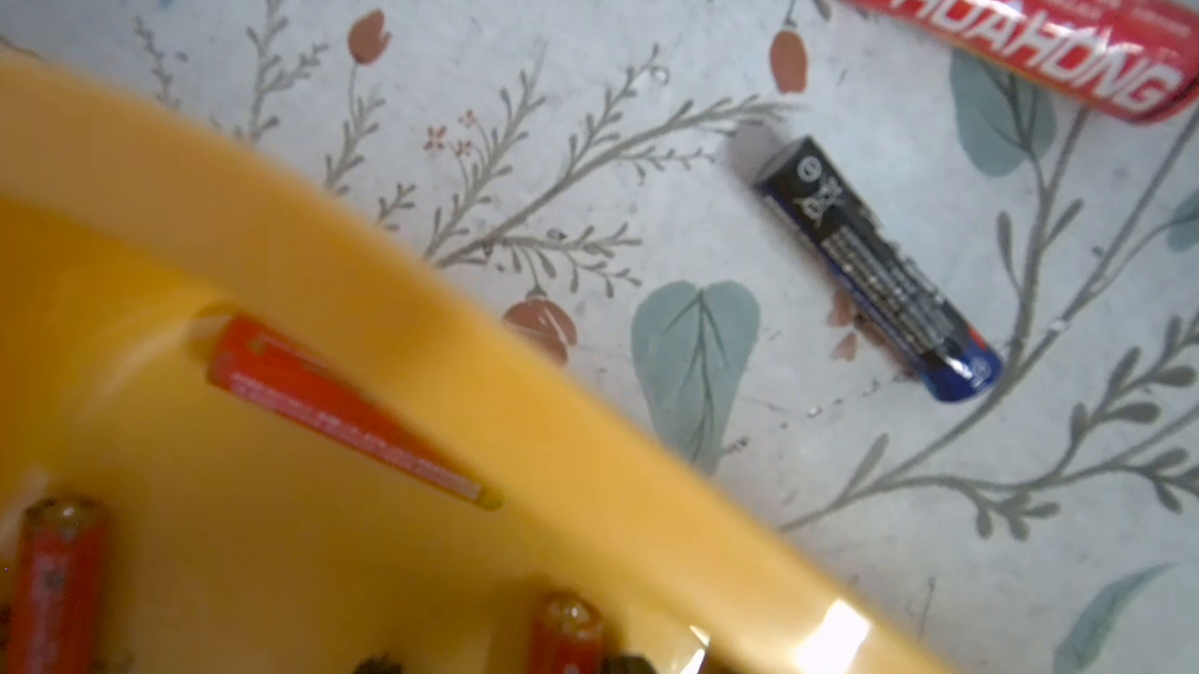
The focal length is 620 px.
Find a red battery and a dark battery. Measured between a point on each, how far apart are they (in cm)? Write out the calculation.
Red battery: at (1077, 29), depth ≈ 8.4 cm
Dark battery: at (802, 185), depth ≈ 8.7 cm
Gap in the image plane ≈ 4.1 cm
Depth gap = 8.7 - 8.4 = 0.3 cm
Total distance = √(gap in the image plane² + depth gap²) = √(4.1² + 0.3²) = 4.1 cm
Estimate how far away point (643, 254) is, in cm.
9.2
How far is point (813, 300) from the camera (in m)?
0.09
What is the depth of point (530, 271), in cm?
9.1
